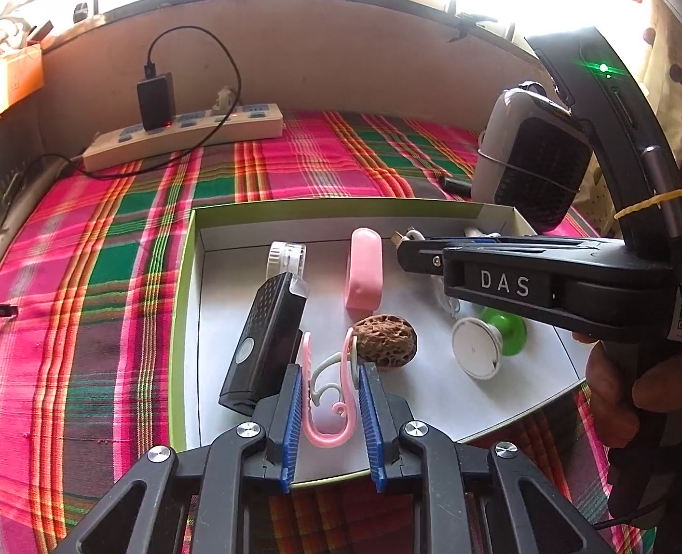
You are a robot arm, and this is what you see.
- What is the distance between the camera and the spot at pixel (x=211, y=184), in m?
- 0.236 metres
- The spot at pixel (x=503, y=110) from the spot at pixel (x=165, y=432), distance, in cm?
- 31.5 centimetres
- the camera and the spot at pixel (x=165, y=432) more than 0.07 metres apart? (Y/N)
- Y
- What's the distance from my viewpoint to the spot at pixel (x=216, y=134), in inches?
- 11.4 inches
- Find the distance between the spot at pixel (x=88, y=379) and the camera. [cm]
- 11.0 centimetres
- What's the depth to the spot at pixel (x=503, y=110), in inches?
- 7.6 inches
